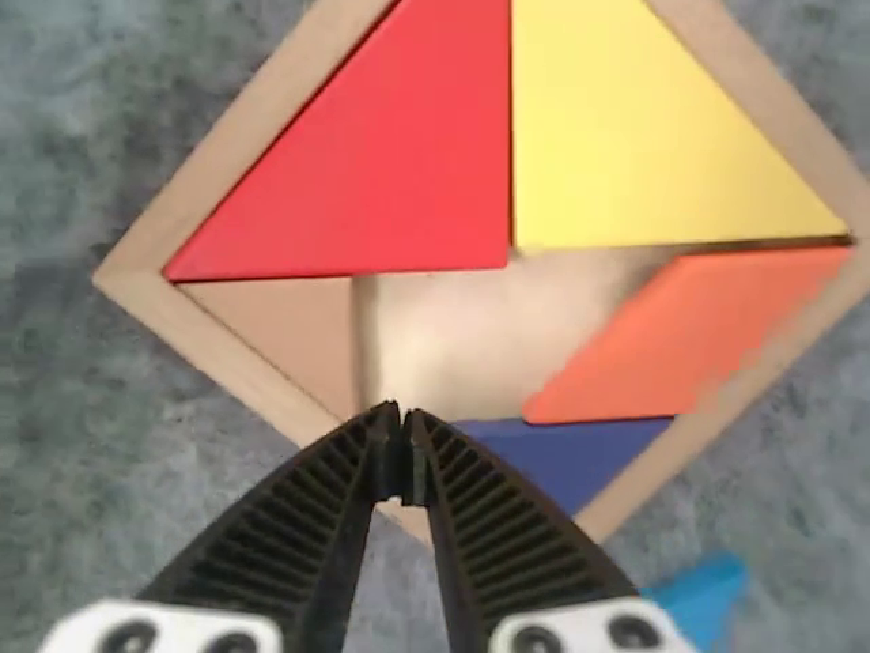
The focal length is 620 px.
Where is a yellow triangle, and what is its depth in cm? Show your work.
Location: (639, 136)
Edges: (678, 38), (679, 243)
Apparent size = √((679 - 678)² + (243 - 38)²) = 205 px
True size ≈ 4.1 cm
Depth = focal length · true size / apparent size = 620 · 4.1 / 205 = 12.4 cm
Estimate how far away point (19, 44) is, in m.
0.13
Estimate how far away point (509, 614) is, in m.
0.08
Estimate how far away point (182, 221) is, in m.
0.13
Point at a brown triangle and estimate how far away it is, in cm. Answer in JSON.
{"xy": [292, 333], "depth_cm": 13.7}
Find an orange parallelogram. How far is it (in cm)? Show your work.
Location: (693, 333)
Edges: (644, 286), (726, 377)
Apparent size = √((726 - 644)² + (377 - 286)²) = 122 px
True size ≈ 2.8 cm
Depth = focal length · true size / apparent size = 620 · 2.8 / 122 = 14.2 cm
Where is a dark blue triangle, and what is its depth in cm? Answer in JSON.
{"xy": [571, 456], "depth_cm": 14.3}
